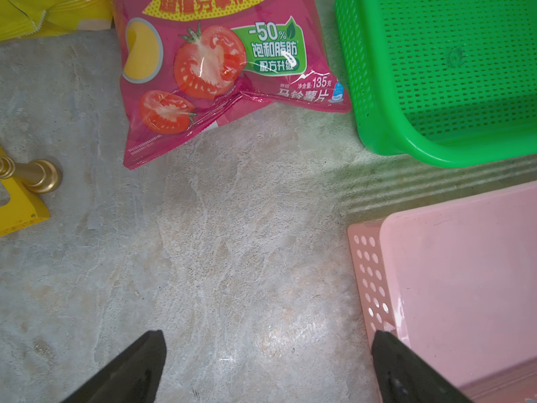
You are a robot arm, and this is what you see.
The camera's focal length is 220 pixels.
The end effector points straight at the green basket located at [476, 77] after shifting 276 mm to the right and 100 mm up.
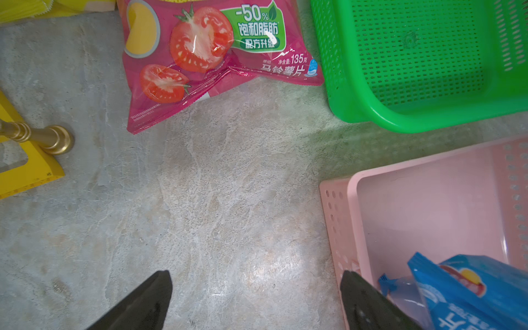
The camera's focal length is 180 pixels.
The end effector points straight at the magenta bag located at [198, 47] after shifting 48 mm to the left and 105 mm up.
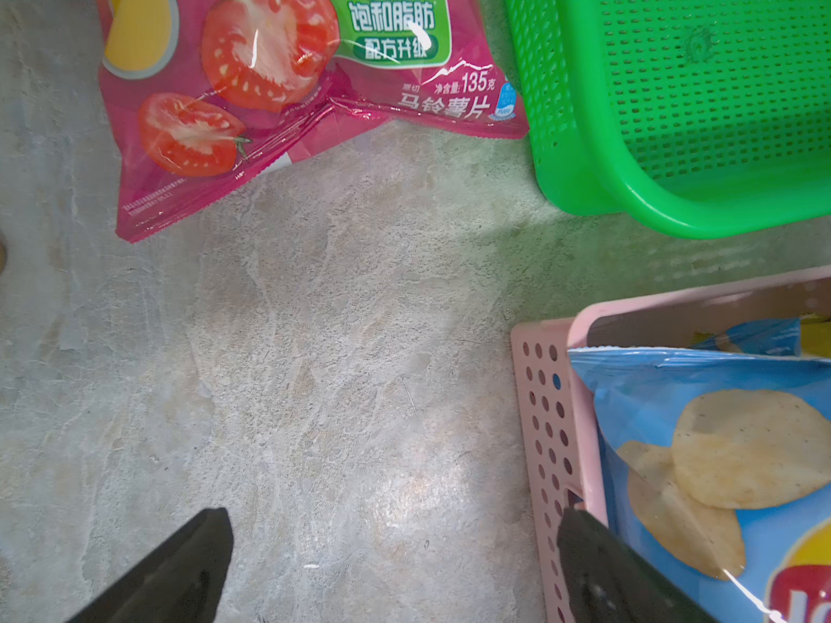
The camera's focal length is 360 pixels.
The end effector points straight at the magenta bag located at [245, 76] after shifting 59 mm to the left and 104 mm up.
